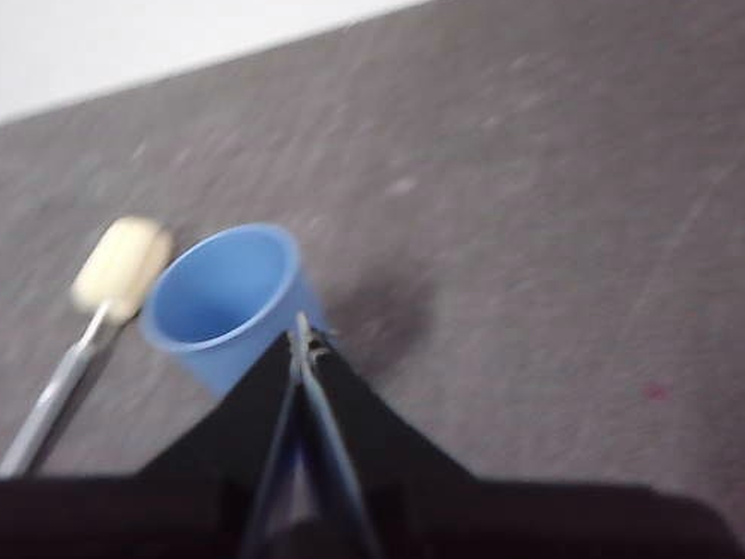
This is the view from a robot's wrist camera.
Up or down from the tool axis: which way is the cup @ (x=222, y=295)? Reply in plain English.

Move the gripper down.

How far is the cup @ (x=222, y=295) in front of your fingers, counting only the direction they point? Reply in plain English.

I'd say 224 millimetres.

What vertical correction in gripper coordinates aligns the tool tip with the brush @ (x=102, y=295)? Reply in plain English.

Shift 164 millimetres down.

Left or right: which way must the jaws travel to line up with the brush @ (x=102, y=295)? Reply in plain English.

I'd say left.

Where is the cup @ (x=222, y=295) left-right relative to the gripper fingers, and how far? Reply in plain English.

Roughly 44 millimetres left.

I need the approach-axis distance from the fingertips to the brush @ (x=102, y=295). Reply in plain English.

It's 334 millimetres.

